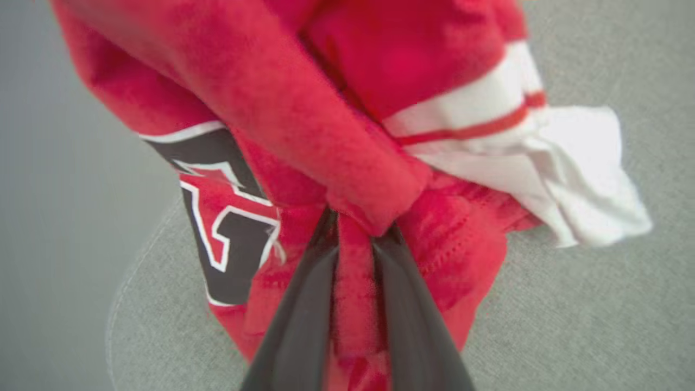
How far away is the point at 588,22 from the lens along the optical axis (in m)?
0.165

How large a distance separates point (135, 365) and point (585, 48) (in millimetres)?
349

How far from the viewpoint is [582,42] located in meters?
0.161

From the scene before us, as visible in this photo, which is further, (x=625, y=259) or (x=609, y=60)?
(x=609, y=60)

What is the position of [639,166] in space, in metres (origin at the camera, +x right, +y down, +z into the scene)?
(0.167, -0.011, 0.142)

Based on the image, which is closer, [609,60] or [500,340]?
[500,340]

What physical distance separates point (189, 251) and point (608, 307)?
0.238 meters

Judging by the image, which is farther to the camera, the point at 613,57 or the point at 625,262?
the point at 613,57

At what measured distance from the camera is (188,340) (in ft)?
0.500

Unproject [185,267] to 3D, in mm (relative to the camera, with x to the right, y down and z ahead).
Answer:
(-101, 51, 164)

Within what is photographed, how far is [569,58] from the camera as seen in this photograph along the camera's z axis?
0.159 metres

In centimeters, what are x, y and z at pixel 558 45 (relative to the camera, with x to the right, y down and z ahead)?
(13.5, -9.0, 16.2)

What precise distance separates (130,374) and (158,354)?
2.7 cm

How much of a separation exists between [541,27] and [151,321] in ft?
1.025

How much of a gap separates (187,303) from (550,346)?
20.3cm

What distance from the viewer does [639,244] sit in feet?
0.439

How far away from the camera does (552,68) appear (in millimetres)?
158

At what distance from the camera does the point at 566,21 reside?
16.6 cm

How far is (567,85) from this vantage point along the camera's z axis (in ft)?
0.509

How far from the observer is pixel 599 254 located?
0.442 feet

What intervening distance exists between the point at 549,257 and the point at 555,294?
0.019m
